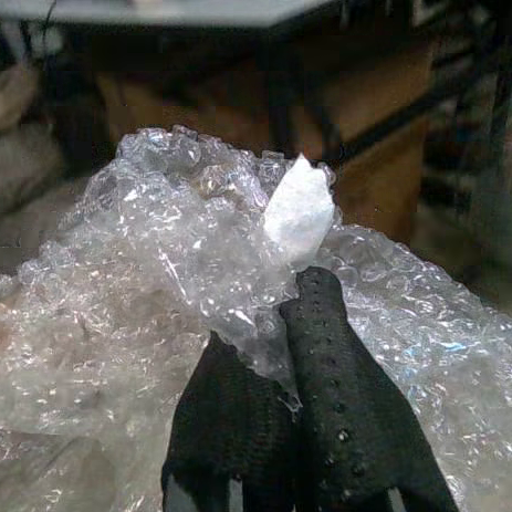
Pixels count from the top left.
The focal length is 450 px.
[request] Does the bubble wrap at 64,362 come before or after the image centre in a right-to-left scan?
[reply] after
[request] After turning this image 90 degrees to the right, is the bubble wrap at 64,362 in the top or bottom half?
[reply] top
